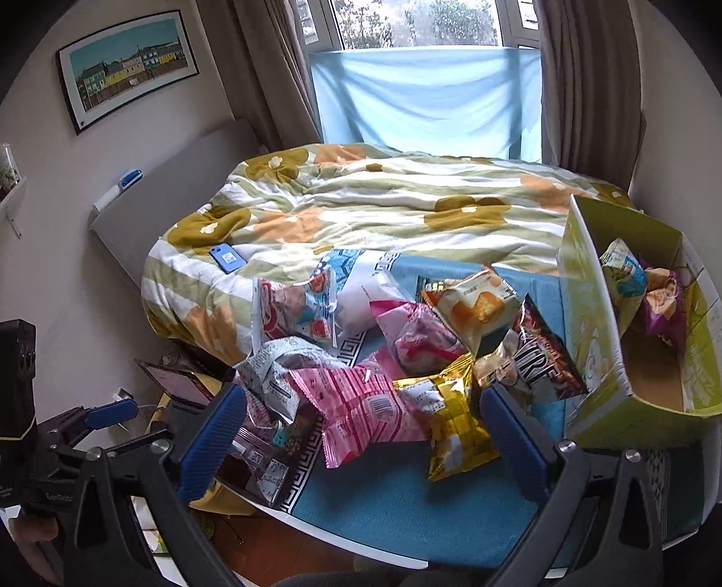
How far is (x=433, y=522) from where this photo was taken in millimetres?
192

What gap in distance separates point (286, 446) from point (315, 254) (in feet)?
1.911

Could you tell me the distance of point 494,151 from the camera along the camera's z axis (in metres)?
1.184

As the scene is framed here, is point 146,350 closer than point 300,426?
No

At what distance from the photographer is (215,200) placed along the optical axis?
0.916 m

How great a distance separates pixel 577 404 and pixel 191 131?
1611 mm

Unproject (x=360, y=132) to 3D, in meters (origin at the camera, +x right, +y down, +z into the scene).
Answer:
(-0.012, -0.982, 1.336)

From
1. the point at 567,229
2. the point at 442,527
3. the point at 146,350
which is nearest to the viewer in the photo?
the point at 442,527

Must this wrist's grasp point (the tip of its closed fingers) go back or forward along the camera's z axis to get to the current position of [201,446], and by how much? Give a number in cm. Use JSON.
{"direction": "back", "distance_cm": 5.9}

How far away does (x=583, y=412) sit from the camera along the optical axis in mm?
172

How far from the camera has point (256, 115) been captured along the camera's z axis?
117.2 cm

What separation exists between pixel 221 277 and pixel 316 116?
3.415 ft

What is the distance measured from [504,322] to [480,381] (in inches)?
3.35

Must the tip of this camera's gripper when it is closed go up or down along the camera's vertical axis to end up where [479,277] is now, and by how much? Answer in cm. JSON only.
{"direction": "up", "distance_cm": 7.1}

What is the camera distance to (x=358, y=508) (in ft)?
0.708

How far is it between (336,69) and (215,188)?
88.9 centimetres

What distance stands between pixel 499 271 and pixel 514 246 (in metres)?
0.303

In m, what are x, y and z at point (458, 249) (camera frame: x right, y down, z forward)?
(0.235, -0.141, 0.643)

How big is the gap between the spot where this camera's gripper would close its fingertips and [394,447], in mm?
163

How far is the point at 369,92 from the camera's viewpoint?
1132mm

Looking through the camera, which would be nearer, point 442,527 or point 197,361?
point 442,527

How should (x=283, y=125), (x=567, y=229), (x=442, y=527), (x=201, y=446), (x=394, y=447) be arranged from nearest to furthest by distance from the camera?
1. (x=201, y=446)
2. (x=442, y=527)
3. (x=394, y=447)
4. (x=567, y=229)
5. (x=283, y=125)

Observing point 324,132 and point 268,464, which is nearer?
point 268,464

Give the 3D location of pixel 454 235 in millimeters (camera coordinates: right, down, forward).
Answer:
(244, -190, 689)

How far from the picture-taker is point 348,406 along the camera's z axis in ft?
0.772

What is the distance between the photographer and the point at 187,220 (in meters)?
0.848

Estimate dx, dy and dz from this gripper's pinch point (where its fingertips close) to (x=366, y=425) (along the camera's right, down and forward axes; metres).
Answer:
(0.002, 0.067, 0.099)
